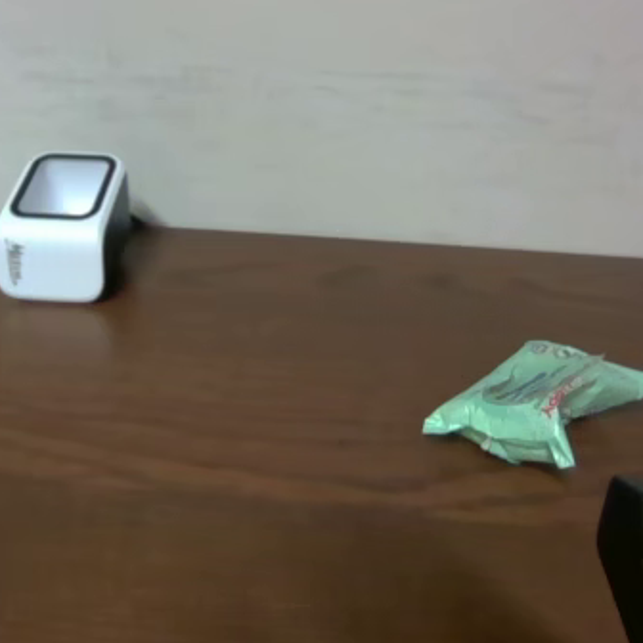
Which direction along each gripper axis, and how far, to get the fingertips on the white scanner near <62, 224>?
6.2 inches to the left, 2.2 inches down, 14.8 inches forward.

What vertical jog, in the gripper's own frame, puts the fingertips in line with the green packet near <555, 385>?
4.3 inches down.

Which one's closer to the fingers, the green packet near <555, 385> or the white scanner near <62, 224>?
The green packet.

